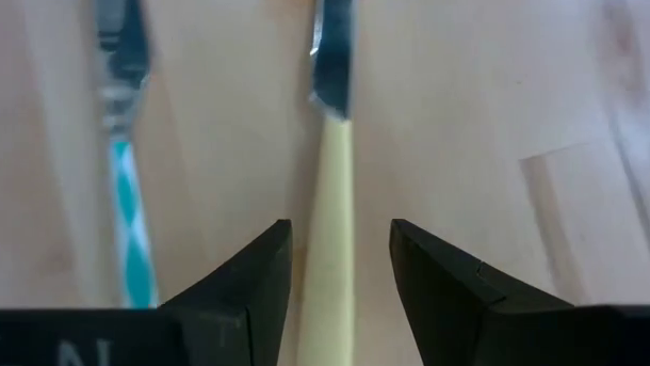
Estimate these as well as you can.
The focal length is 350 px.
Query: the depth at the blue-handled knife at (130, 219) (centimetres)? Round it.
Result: 12 cm
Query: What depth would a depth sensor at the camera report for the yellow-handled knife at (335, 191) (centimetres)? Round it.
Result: 13 cm
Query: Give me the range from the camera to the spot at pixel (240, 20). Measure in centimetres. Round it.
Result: 13 cm
